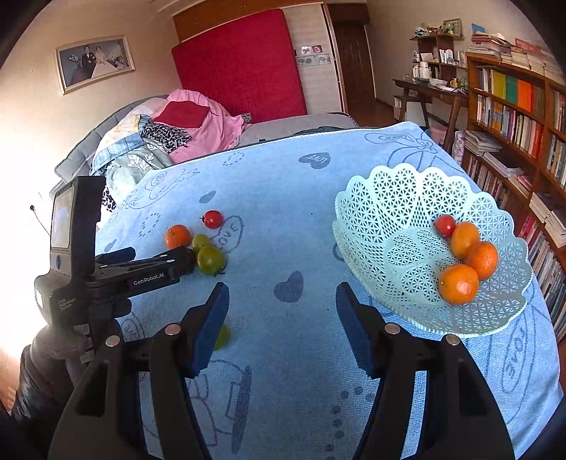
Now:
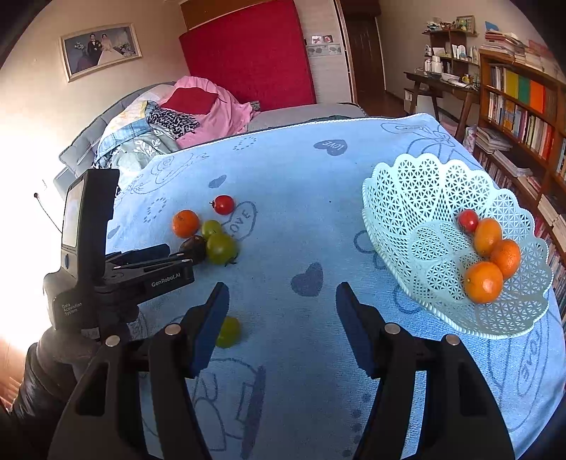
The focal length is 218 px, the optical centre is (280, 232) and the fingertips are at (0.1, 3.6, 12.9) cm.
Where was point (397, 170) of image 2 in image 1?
[373, 182]
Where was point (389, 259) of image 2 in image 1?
[362, 266]
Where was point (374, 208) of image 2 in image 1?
[347, 219]
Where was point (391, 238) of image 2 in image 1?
[366, 246]
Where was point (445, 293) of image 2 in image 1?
[420, 296]
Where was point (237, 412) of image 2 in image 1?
[226, 409]
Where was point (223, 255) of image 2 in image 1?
[212, 266]
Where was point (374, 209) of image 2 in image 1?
[347, 220]
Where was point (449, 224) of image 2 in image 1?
[426, 230]
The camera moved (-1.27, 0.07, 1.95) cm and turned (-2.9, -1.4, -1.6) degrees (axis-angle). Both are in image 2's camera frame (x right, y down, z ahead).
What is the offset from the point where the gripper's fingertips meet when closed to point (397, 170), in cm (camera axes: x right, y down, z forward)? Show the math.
In image 1: (373, 182)
Lens distortion: too large to triangulate
Depth by eye ≈ 20.7 cm
Right of the camera ≈ 12.9 cm
Down from the camera ≈ -6.7 cm
Offset = (right, down, depth) - fingertips = (12.9, -6.7, 20.7) - (0.1, 3.6, 12.9) = (12.8, -10.3, 7.8) cm
Between the fingers? no
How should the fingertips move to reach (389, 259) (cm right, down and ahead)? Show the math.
In image 1: (362, 266)
Lens distortion: too large to triangulate
Depth by eye ≈ 15.2 cm
Right of the camera ≈ 8.4 cm
Down from the camera ≈ 2.1 cm
Offset = (right, down, depth) - fingertips = (8.4, 2.1, 15.2) - (0.1, 3.6, 12.9) = (8.3, -1.5, 2.3) cm
Between the fingers? no
